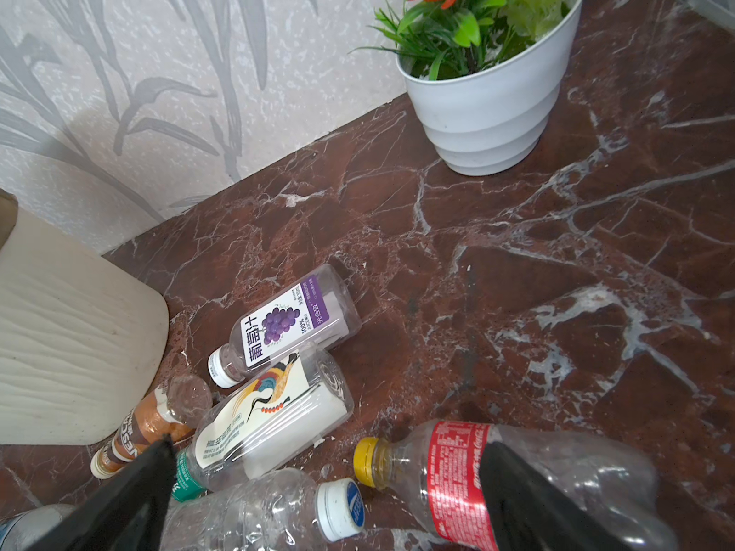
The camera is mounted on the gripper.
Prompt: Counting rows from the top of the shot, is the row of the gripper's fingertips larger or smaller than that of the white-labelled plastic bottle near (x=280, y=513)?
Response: Smaller

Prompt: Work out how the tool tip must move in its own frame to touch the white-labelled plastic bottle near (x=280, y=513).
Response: Left by 1.0 inches, down by 5.5 inches, forward by 2.3 inches

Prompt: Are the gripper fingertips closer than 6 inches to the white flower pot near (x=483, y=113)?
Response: No

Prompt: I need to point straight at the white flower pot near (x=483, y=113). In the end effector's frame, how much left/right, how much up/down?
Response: Right by 5.0 inches, up by 3.4 inches

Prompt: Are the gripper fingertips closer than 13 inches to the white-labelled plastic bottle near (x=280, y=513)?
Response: Yes

